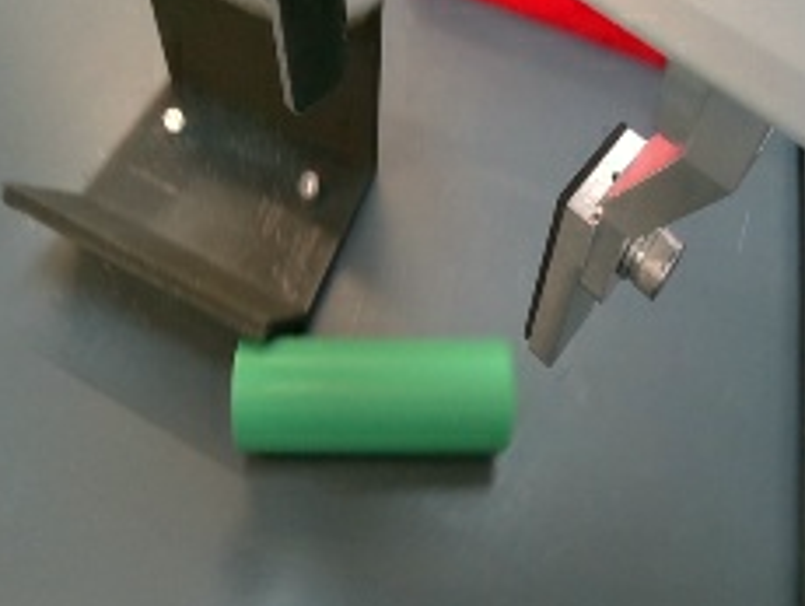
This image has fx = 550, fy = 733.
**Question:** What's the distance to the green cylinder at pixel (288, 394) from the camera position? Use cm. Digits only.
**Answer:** 19.0

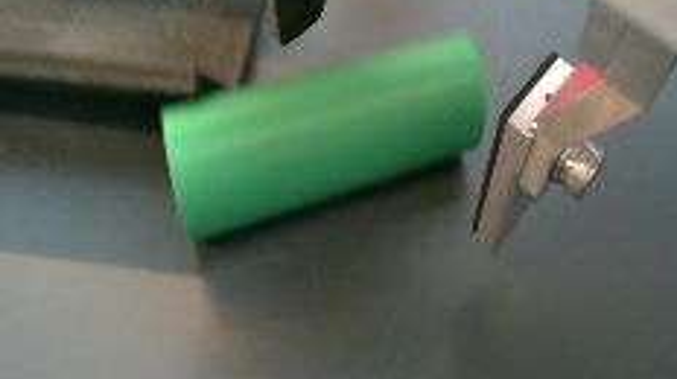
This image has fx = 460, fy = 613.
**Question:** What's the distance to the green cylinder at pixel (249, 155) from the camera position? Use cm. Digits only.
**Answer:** 13.2

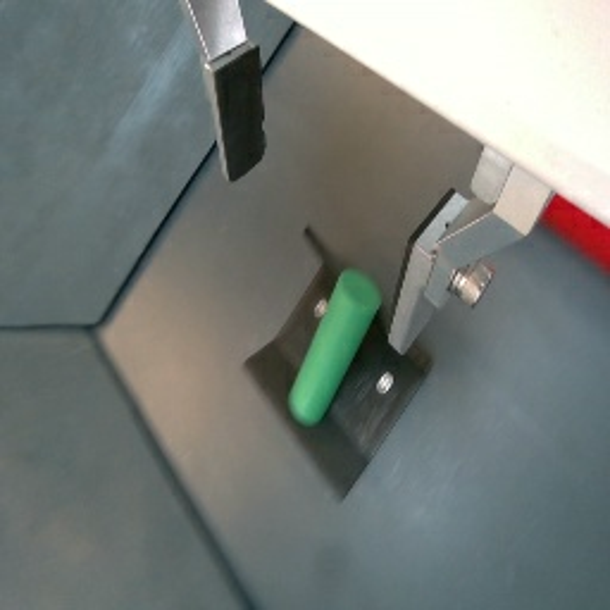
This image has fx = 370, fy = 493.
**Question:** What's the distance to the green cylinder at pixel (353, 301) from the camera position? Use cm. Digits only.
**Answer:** 25.3

